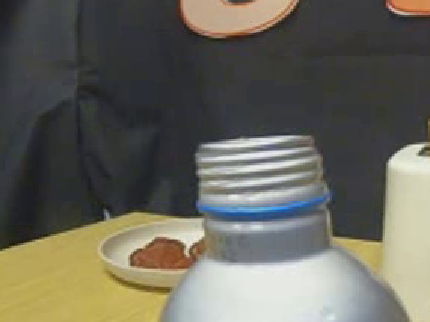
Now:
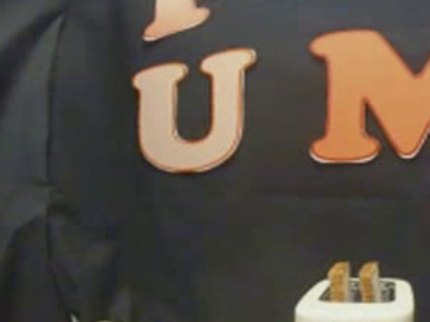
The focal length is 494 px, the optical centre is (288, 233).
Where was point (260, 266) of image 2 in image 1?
[330, 141]
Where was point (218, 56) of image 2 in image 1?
out of view
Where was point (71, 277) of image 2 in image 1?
[104, 167]
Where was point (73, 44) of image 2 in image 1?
out of view
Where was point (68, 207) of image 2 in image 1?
[101, 89]
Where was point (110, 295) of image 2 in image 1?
[150, 184]
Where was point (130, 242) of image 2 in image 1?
[176, 126]
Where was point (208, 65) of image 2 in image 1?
out of view
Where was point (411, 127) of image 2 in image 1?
out of view
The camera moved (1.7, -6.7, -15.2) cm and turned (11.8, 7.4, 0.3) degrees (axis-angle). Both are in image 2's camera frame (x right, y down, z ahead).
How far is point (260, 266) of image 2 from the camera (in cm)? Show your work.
In image 1: (330, 141)
Lens distortion: too large to triangulate
Estimated depth ≈ 89.3 cm
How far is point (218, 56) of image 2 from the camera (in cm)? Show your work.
In image 1: out of view, so can't triangulate
Estimated depth ≈ 89.1 cm
